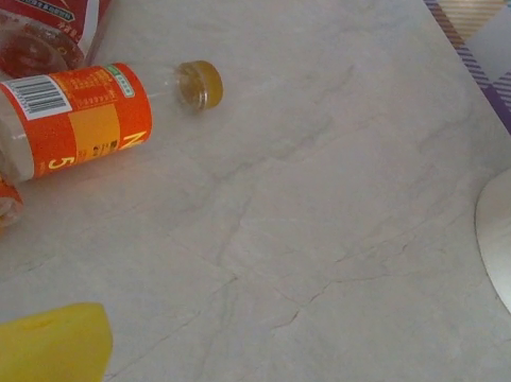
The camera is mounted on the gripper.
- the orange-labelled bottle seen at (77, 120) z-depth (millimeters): 244
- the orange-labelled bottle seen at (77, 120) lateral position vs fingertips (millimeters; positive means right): -141
